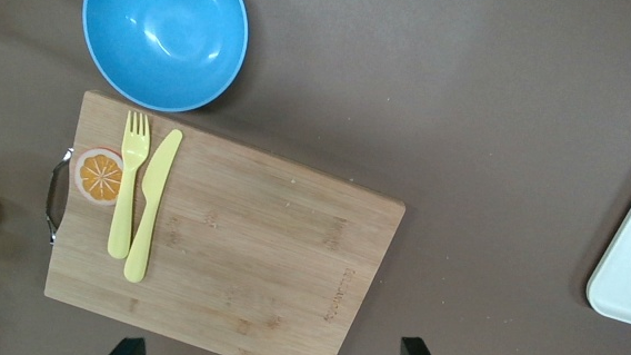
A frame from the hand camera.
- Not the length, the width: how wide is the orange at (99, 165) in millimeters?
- I'd put it at 45 millimeters.
